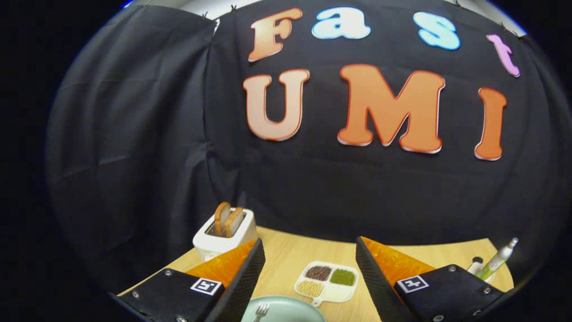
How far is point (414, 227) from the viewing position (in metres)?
0.55

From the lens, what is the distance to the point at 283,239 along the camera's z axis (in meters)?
0.64

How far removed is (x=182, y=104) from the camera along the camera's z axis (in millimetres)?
755

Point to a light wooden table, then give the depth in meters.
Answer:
(289, 256), 0.530 meters

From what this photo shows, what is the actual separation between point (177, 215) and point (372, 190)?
908 millimetres

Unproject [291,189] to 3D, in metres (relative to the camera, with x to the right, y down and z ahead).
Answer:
(0.023, 0.143, 0.784)

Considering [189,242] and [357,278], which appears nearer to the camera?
[357,278]

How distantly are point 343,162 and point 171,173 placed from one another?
774 mm

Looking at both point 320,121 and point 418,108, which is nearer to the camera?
point 418,108

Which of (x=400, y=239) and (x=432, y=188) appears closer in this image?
(x=432, y=188)

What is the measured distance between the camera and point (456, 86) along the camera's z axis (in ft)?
1.22

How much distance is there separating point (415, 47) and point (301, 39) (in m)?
0.45

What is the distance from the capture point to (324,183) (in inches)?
27.51

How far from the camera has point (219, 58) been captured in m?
0.77

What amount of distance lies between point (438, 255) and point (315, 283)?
442mm

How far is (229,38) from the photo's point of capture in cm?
72.2

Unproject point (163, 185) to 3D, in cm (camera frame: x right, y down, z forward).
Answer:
(-58.9, 12.6, 73.4)

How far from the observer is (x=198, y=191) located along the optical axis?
34.55 inches
